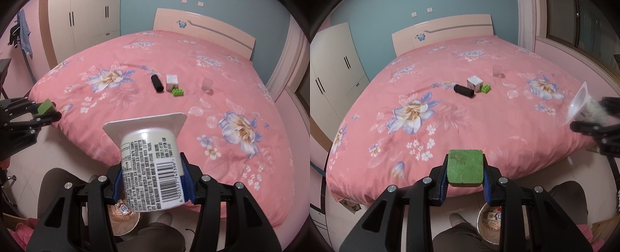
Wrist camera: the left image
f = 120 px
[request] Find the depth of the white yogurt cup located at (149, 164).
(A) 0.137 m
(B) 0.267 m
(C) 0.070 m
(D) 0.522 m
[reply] (C)
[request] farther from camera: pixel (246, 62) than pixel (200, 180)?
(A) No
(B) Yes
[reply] (B)
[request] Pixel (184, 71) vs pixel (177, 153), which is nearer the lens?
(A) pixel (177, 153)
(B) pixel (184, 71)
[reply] (A)
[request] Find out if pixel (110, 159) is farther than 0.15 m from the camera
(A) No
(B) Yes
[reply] (B)
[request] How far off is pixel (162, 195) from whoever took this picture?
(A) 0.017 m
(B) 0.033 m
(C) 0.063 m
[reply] (C)
